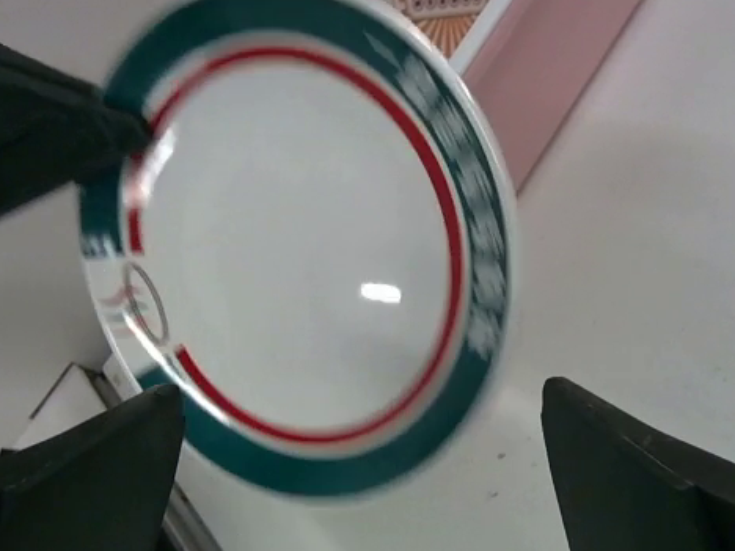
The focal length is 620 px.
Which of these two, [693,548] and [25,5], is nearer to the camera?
[693,548]

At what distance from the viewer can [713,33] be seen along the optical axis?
18.92 inches

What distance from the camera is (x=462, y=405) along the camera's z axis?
7.47 inches

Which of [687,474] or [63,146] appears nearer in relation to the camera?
[687,474]

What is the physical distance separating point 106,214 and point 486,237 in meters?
0.152

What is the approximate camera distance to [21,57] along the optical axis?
0.751 ft

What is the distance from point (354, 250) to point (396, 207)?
0.067ft

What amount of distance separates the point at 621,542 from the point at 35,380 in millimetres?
848

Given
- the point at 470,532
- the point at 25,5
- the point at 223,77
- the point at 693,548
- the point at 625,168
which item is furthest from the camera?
the point at 25,5

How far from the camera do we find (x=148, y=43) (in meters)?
0.222

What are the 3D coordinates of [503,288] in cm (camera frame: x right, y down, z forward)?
(3.8, 0.4, 17.5)

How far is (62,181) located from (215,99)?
0.069m

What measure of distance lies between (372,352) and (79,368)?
2.389 ft

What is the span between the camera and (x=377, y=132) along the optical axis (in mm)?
184

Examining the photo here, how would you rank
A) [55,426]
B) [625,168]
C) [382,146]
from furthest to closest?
[55,426], [625,168], [382,146]

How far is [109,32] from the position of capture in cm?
71.9

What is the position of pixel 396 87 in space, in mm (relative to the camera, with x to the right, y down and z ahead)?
(8, -52, 177)

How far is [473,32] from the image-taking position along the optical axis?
40.8 centimetres

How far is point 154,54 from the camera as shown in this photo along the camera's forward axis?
223mm

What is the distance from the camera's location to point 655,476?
0.084 meters

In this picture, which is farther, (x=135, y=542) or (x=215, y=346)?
(x=215, y=346)

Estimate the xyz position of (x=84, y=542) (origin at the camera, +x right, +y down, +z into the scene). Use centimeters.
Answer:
(-4.6, 4.3, 9.8)

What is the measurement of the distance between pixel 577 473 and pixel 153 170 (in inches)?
7.23
